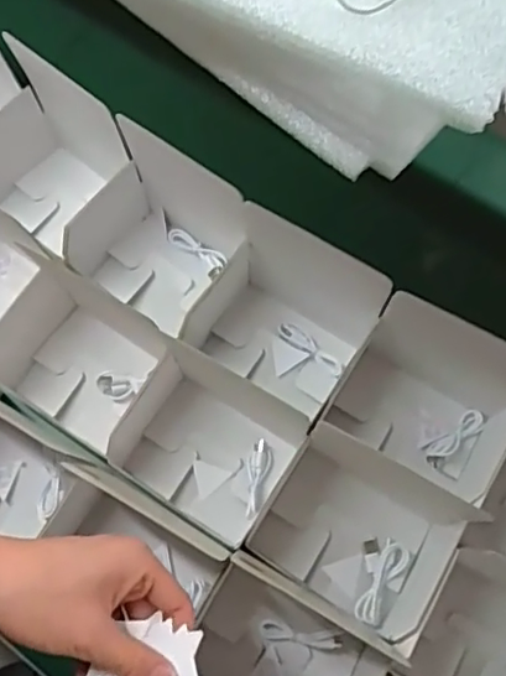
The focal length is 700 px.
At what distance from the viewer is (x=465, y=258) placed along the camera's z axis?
77.6 centimetres

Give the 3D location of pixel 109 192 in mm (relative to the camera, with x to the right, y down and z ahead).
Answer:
(-142, -144, 677)

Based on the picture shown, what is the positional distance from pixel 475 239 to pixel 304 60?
0.564 metres

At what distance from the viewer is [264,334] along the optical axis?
0.729m

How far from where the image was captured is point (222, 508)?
681 mm

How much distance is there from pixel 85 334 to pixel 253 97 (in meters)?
0.492

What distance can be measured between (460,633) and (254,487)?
0.226m

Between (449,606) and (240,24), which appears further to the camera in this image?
(449,606)

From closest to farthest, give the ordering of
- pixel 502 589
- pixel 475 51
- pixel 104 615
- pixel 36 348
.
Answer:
pixel 475 51
pixel 104 615
pixel 502 589
pixel 36 348

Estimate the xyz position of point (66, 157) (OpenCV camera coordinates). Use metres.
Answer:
(-0.221, -0.213, 0.806)

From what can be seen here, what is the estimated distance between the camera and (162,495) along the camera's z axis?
2.195 ft

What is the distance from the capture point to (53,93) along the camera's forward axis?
0.684 meters

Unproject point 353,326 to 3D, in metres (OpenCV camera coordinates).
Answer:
(0.107, -0.013, 0.749)

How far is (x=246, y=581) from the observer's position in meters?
0.662

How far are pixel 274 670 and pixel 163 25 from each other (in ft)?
1.829

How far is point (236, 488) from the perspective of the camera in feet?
2.258

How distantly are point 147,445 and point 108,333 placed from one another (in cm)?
12.7

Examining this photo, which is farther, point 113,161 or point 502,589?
point 113,161

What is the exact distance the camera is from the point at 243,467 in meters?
0.695

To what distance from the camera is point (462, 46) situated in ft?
0.761

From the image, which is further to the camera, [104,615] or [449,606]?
[449,606]

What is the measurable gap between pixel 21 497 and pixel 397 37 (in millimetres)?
581

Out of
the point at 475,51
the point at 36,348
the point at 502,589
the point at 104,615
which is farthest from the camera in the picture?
the point at 36,348
